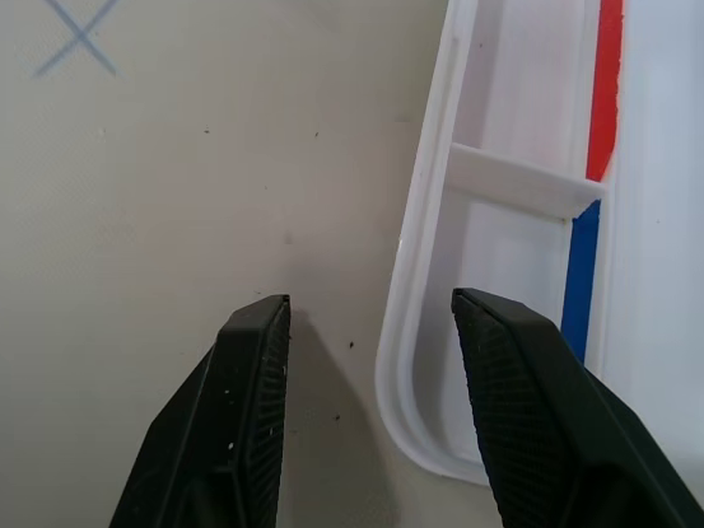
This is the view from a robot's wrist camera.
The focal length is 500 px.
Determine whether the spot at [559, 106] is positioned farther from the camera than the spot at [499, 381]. yes
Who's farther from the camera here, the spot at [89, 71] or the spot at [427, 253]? the spot at [89, 71]
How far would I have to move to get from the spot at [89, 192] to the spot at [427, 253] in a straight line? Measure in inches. 3.0in
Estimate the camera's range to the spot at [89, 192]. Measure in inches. 4.4in
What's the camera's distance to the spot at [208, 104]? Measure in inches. 4.8in
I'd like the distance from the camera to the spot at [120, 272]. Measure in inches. 4.2in
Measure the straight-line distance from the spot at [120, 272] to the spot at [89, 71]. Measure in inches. 2.2in
